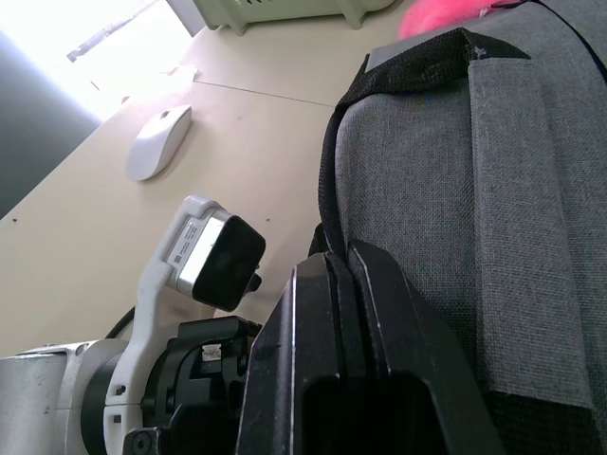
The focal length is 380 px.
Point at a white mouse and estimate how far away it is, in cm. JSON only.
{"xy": [158, 139], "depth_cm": 40.7}
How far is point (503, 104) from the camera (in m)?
0.103
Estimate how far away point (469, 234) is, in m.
0.096
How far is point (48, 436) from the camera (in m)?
0.145
